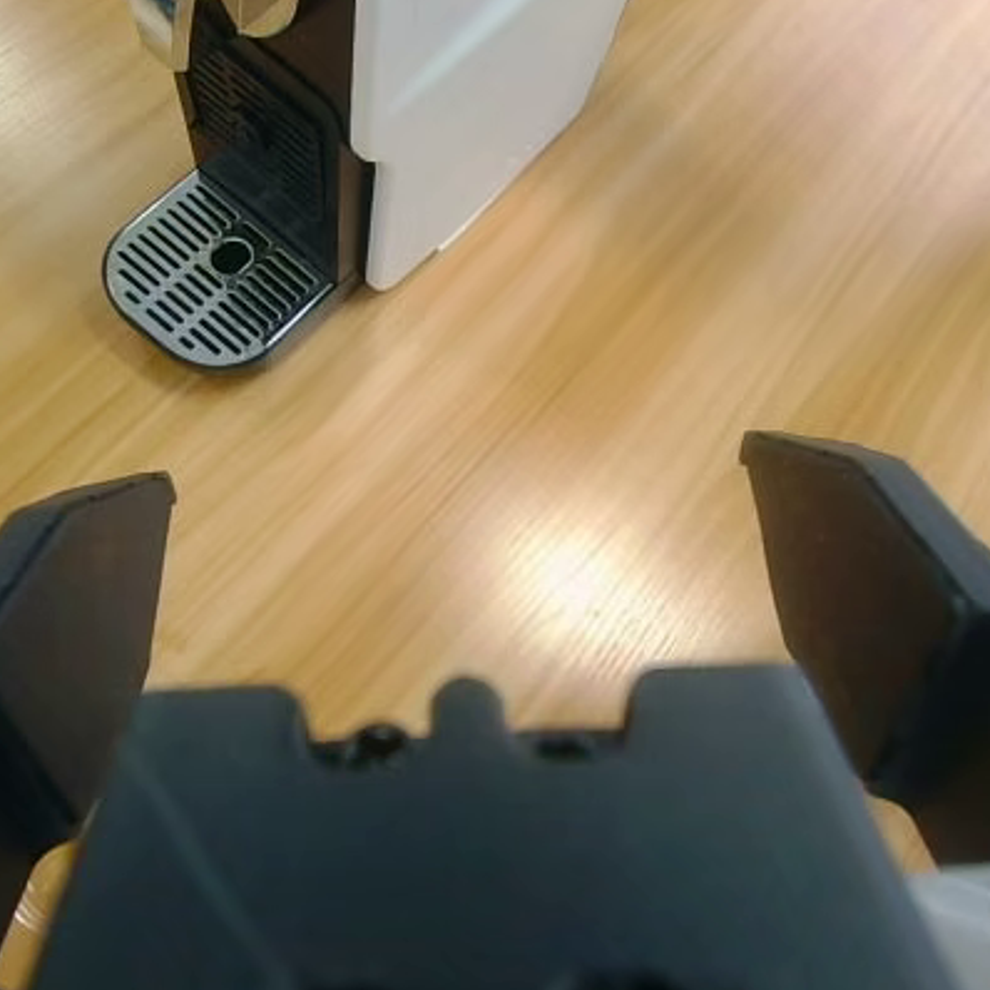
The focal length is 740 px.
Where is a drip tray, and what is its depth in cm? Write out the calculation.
Position in the image: (202, 279)
Edges: (132, 220), (279, 343)
Span in the image = √((279 - 132)² + (343 - 220)²) = 192 px
True span ≈ 8.4 cm
Depth = focal length · true span / span in the image = 740 · 8.4 / 192 = 32.4 cm
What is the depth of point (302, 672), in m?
0.31
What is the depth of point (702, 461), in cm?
37.2
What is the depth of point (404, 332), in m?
0.36
